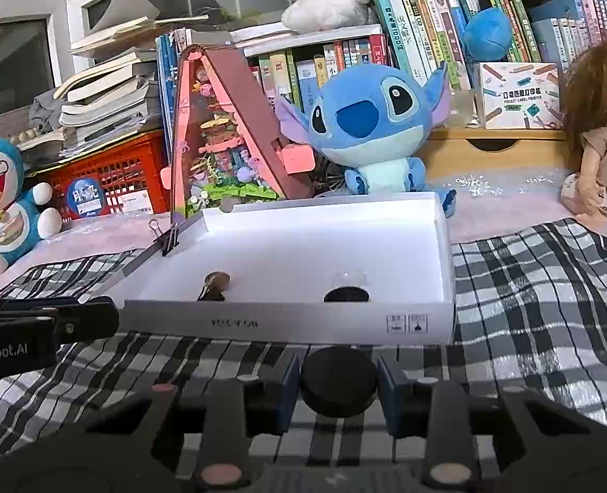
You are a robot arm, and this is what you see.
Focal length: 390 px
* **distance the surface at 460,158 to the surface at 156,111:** 46.7 centimetres
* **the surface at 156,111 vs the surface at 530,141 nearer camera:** the surface at 530,141
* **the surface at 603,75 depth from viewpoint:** 32.4 centimetres
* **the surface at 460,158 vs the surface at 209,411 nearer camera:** the surface at 209,411
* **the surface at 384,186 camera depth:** 44.9 centimetres
